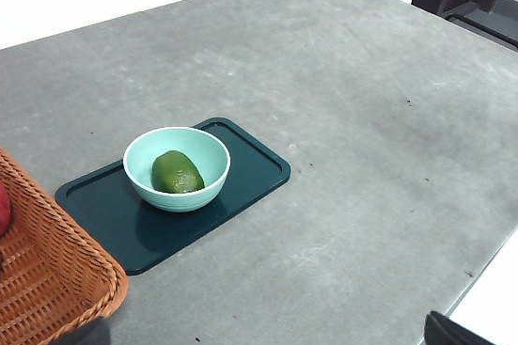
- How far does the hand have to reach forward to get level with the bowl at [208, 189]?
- 359 millimetres.
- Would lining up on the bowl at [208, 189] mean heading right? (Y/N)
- N.
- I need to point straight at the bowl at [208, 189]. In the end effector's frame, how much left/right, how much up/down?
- 70 millimetres to the left, then 62 millimetres down.
